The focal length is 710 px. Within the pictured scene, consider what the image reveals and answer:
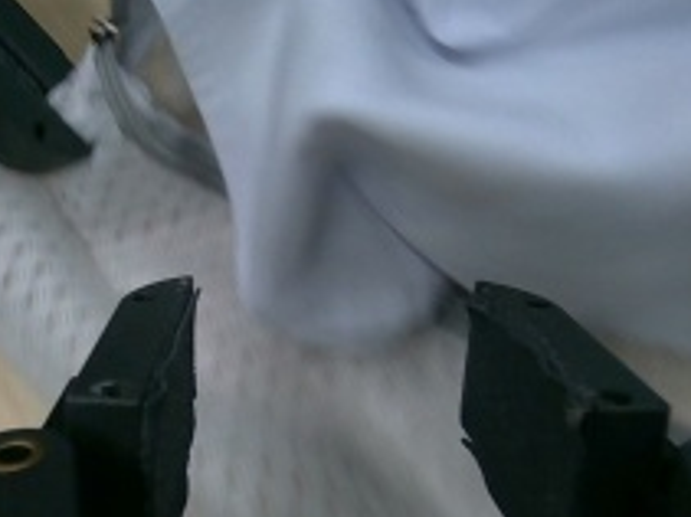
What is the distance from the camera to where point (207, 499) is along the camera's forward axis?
13.6cm

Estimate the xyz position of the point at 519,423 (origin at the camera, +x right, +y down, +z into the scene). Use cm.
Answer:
(2.0, 1.9, 8.4)

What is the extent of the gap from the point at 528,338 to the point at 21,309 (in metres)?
0.118

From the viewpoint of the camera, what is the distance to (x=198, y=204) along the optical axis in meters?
0.151

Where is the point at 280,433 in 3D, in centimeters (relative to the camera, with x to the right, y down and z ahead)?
(-1.3, 3.4, 13.8)

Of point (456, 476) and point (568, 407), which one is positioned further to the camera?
point (456, 476)

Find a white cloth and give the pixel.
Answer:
(584, 99)

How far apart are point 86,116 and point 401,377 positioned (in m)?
0.084

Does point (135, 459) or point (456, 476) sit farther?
point (456, 476)

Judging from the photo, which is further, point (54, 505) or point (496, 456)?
point (496, 456)

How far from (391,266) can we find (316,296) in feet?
0.045

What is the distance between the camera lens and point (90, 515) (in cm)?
6.6

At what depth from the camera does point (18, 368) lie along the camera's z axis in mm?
151

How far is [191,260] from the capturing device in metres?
0.151

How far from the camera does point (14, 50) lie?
0.142m

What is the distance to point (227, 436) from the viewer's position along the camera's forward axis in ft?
0.451

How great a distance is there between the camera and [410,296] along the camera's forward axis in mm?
126

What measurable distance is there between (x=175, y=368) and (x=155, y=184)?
79mm
